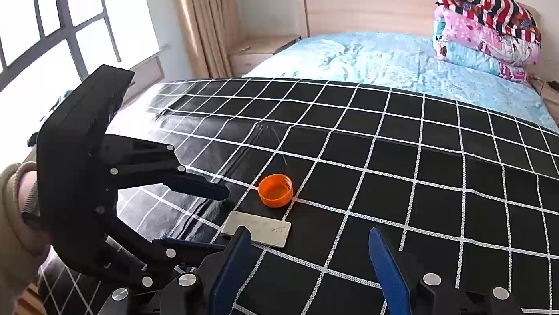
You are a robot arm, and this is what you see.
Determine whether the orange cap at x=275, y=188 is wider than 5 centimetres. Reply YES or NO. NO
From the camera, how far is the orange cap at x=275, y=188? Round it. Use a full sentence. The z-distance from the camera to the orange cap at x=275, y=188 is 21 centimetres.
